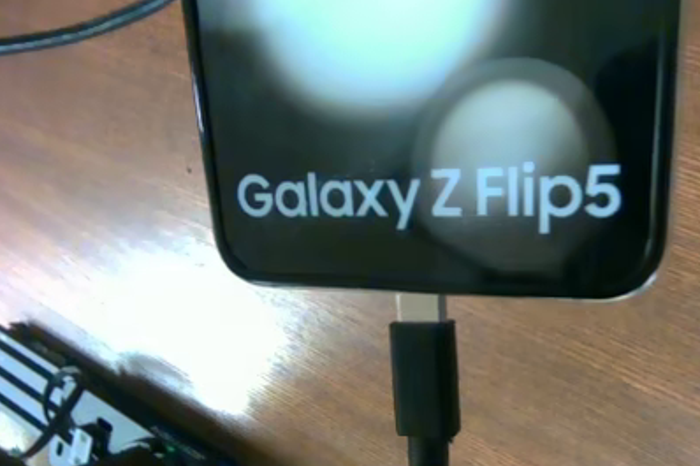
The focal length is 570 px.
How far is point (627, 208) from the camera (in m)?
0.073
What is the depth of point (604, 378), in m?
0.281
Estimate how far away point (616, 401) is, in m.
0.280
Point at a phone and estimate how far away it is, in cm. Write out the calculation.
Pixel: (438, 118)
Edge pixels: (203, 142), (672, 142)
Size in pixels = 672 - 203 = 469 px
True size ≈ 6.8 cm
Distance = focal length × true size / size in pixels = 570 × 6.8 / 469 = 8.3 cm
